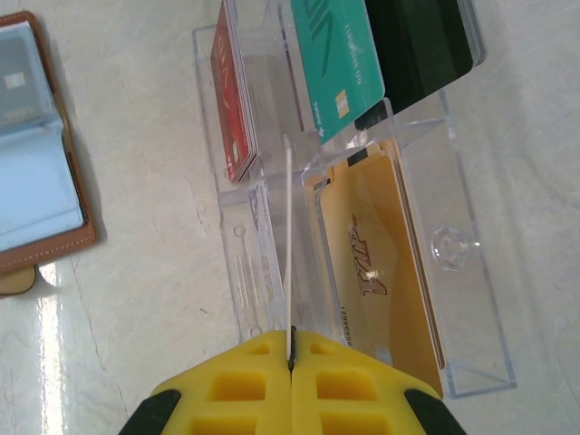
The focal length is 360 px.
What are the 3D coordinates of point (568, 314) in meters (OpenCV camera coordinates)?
(0.182, 0.062, 0.227)

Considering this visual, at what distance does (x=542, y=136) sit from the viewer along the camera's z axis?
24.3cm

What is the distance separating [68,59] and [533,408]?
36.8cm

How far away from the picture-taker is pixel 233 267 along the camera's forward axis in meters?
0.217

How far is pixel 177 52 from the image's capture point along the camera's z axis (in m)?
0.235

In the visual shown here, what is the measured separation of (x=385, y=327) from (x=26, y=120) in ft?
0.760

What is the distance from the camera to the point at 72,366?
20.5 cm

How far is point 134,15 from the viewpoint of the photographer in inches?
9.32

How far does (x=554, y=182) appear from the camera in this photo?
0.239 m

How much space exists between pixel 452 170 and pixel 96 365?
25.2 cm

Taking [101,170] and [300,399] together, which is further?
[101,170]

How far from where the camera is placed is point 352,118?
15.5cm

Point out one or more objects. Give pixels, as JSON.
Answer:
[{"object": "clear compartment box", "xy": [253, 272]}, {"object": "white card", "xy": [287, 245]}]

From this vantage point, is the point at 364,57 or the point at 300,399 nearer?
the point at 300,399

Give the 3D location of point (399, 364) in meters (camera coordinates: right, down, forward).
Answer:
(0.043, 0.056, 0.135)

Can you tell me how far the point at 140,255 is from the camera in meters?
0.216

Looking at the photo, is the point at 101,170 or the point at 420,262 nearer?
the point at 420,262

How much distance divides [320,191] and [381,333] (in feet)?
0.224
